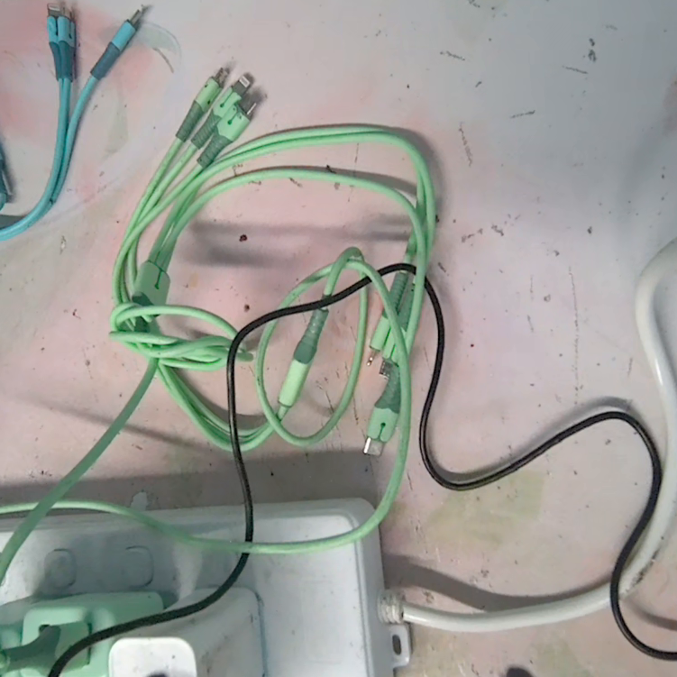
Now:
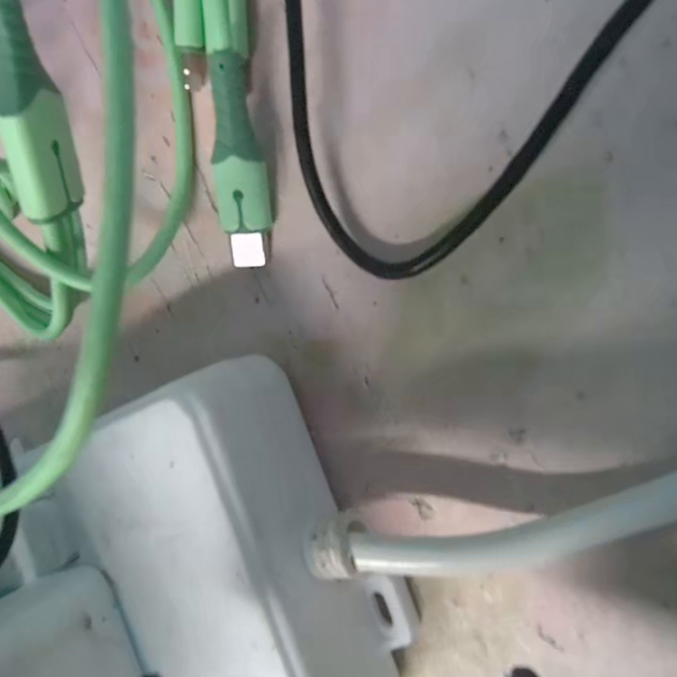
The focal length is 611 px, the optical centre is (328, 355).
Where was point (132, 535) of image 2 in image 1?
[289, 577]
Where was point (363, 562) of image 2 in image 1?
[407, 615]
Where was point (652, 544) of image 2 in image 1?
[531, 633]
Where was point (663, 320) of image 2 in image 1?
[554, 541]
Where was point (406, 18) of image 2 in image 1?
[481, 384]
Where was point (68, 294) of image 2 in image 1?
[266, 435]
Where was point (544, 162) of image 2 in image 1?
[523, 464]
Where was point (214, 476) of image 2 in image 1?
[355, 558]
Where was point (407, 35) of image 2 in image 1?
[479, 390]
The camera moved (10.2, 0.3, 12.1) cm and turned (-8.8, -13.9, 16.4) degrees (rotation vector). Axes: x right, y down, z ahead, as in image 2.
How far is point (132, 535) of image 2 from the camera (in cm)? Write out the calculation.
Same point in image 1: (289, 577)
Lens distortion: small, but non-square pixels can throw off triangulation
Estimated depth ≈ 12.6 cm
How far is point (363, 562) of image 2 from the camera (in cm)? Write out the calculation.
Same point in image 1: (407, 615)
Lens distortion: small, but non-square pixels can throw off triangulation
Estimated depth ≈ 11.5 cm
